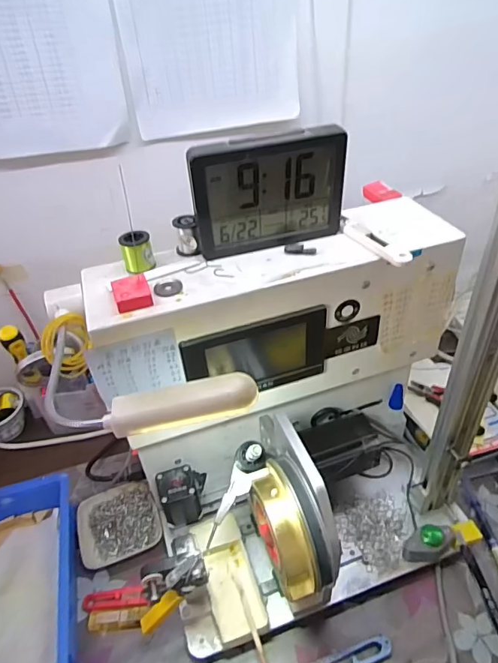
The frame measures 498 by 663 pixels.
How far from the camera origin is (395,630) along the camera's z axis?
0.496 metres

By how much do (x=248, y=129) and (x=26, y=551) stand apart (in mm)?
612

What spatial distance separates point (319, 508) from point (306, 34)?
1.786 feet

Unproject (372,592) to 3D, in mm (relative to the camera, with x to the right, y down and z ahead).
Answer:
(136, 287, 511)

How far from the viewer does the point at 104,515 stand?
1.991ft

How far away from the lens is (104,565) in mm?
564

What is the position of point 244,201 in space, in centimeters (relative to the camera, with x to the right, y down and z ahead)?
(-0.4, -11.3, 40.4)

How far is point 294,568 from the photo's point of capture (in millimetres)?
396

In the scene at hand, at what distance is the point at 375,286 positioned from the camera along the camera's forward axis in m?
0.435

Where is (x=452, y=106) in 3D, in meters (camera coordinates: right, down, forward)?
(0.301, -0.332, 0.688)

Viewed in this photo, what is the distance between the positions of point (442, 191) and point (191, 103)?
0.429m

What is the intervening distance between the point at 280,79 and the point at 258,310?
0.357 metres

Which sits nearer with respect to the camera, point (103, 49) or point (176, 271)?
point (176, 271)

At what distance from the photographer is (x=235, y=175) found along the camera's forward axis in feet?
1.270

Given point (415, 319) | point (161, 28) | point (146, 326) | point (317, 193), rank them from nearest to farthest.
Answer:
1. point (146, 326)
2. point (317, 193)
3. point (415, 319)
4. point (161, 28)

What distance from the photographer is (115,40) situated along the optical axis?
51.9 centimetres

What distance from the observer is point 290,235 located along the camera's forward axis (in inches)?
17.38

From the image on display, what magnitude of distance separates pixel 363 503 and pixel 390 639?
0.470ft

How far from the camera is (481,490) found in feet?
1.984

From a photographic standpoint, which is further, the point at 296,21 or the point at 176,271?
the point at 296,21

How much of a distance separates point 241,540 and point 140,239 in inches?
14.28

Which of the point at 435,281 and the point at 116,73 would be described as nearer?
the point at 435,281

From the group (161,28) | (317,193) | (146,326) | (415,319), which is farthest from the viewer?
(161,28)
